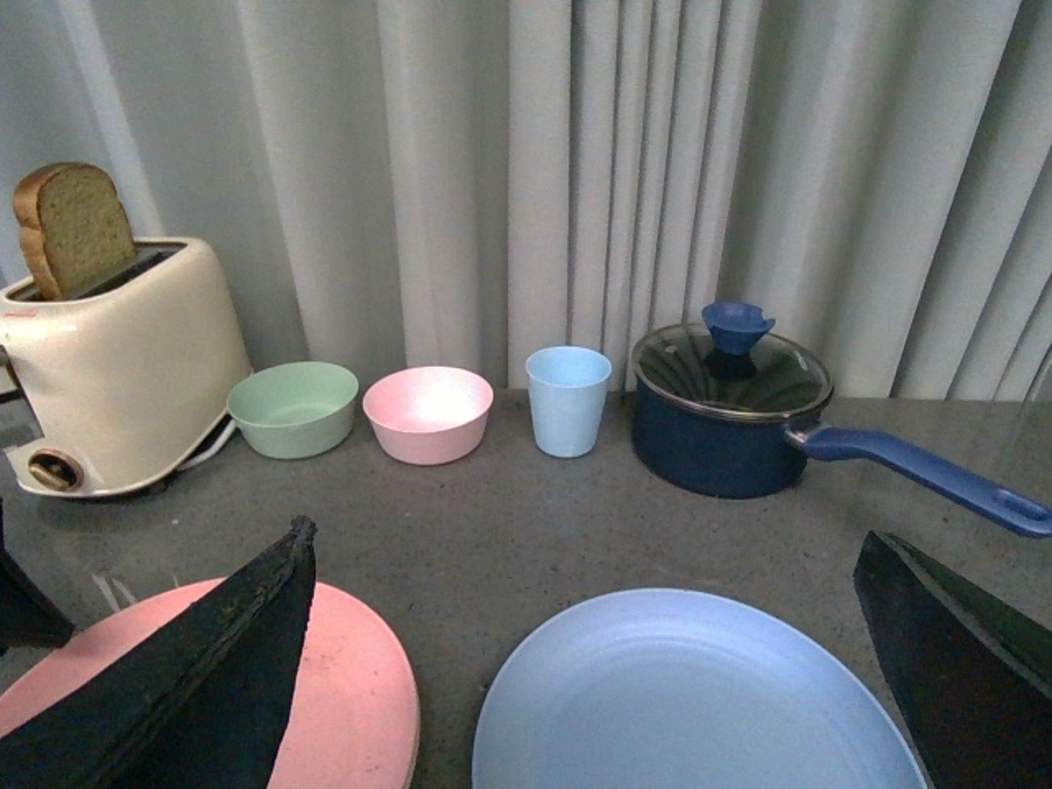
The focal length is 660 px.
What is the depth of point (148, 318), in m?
0.51
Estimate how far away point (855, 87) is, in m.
0.54
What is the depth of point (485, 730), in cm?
33.9
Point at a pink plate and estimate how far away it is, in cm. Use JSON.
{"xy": [352, 735], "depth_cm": 34.8}
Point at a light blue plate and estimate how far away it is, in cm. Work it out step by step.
Pixel: (645, 689)
Edges: (492, 688), (865, 688)
Size in the image = 865 - 492 = 373 px
Real size ≈ 20.9 cm
Distance from the camera = focal length × real size / size in the image = 660 × 20.9 / 373 = 37.0 cm
